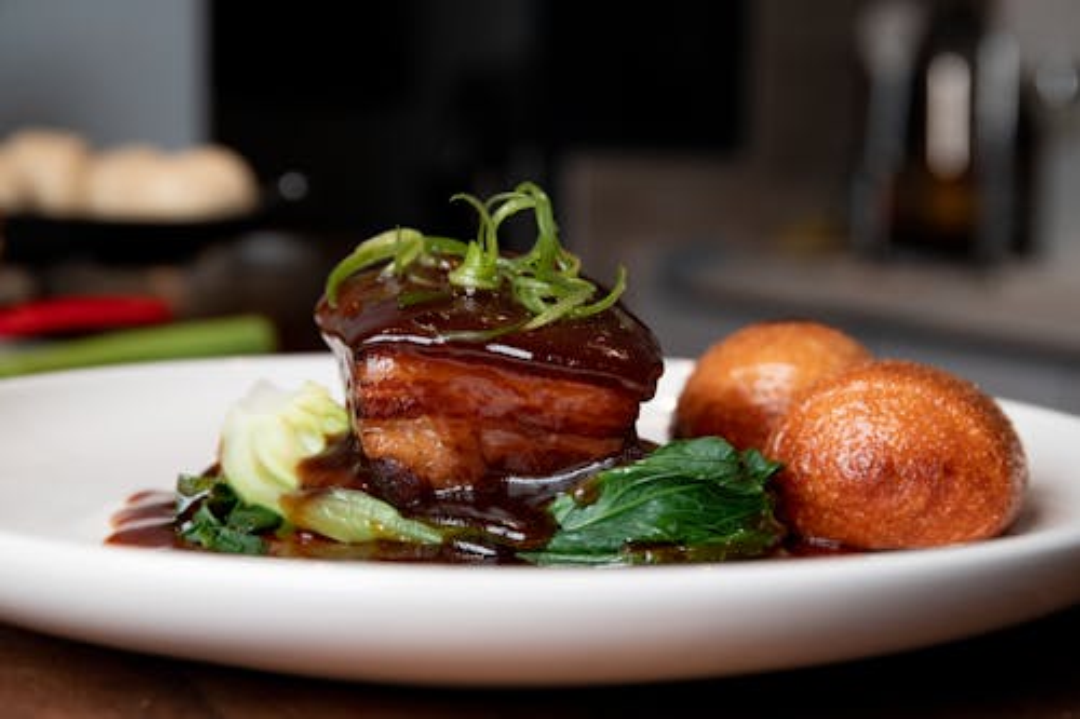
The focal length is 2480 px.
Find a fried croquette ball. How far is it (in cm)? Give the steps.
Location: (897, 460)
Edges: (765, 452), (1027, 465)
Apparent size = √((1027 - 765)² + (465 - 452)²) = 262 px
True size ≈ 5.4 cm
Distance = focal length × true size / apparent size = 2480 × 5.4 / 262 = 51.1 cm
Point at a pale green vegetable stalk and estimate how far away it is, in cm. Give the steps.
Location: (355, 519)
Edges: (284, 504), (441, 534)
Apparent size = √((441 - 284)² + (534 - 504)²) = 160 px
True size ≈ 3.4 cm
Distance = focal length × true size / apparent size = 2480 × 3.4 / 160 = 52.7 cm
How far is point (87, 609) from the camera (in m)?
0.439
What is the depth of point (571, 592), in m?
0.420
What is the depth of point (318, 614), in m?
0.422
